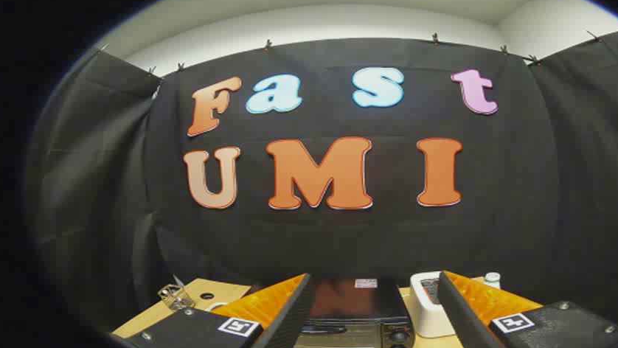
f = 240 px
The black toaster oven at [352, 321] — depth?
About 0.320 meters from the camera.
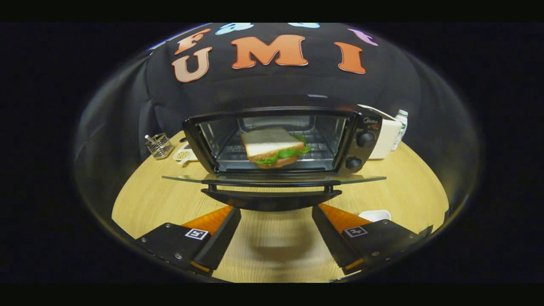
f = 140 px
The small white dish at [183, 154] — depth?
About 0.439 meters from the camera.
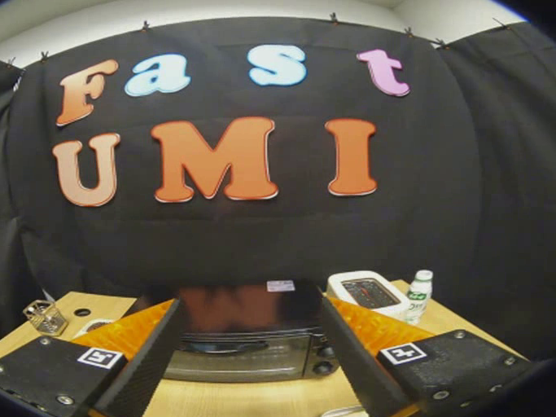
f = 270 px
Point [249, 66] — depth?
About 0.691 meters from the camera.
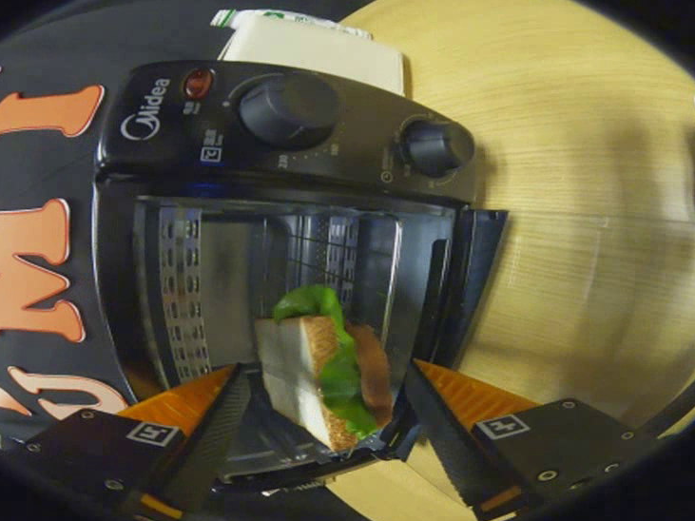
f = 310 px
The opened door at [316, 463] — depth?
About 0.207 meters from the camera.
